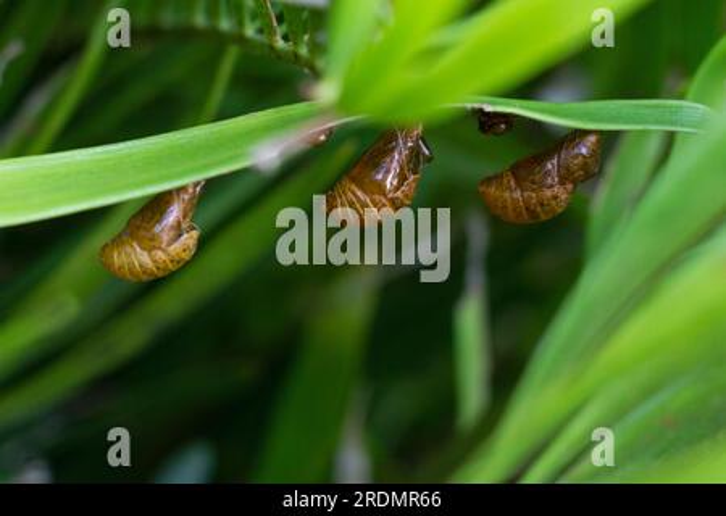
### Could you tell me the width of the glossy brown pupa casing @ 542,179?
About 0.9 cm

